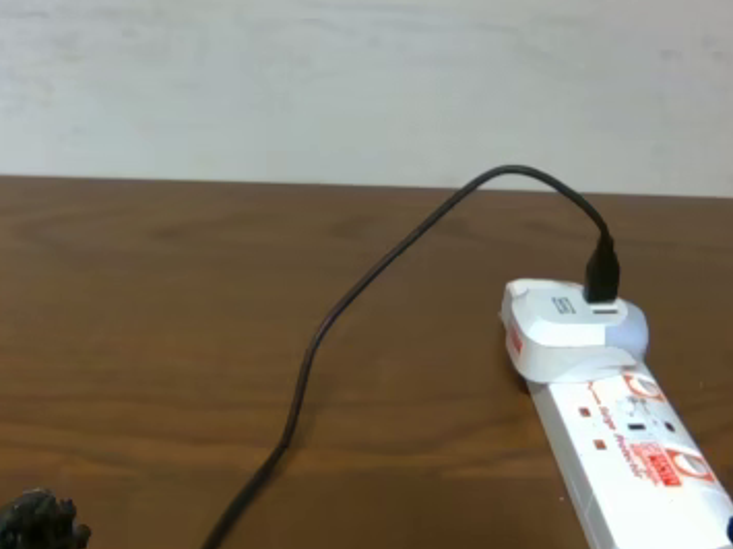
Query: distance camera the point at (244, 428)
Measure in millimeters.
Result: 343 mm
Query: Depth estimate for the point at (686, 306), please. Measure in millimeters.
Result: 461 mm
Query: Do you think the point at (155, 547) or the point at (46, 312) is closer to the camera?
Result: The point at (155, 547)
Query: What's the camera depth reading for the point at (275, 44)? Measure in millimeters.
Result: 562 mm
